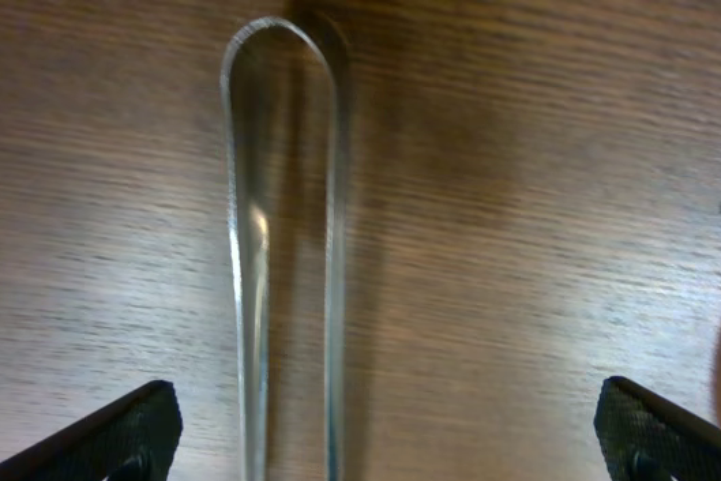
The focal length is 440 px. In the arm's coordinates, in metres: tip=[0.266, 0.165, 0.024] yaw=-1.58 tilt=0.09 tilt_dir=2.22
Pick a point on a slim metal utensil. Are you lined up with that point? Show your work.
Slim metal utensil: at (243, 75)
Spot straight below the gripper: (397, 302)
Error right in the picture ≈ -0.035 m
Error up in the picture ≈ 0.062 m
Picture right, in the arm's axes = (cos(yaw), sin(yaw)) = (cos(-1.58), sin(-1.58)) = (-0.009, -1.000)
Picture up, in the arm's axes = (-sin(yaw), cos(yaw)) = (1.000, -0.009)
Move = error right · picture right + error up · picture up = -0.035 · (-0.009, -1.000) + 0.062 · (1.000, -0.009) = (0.062, 0.034) m
Goal = tip + move = (0.266, 0.165) + (0.062, 0.034) = (0.328, 0.199) m
Distance to move = √(0.062² + 0.034²) = 0.071 m
Lined up (within 0.02 m)? 0.071 ≥ 0.02, so no
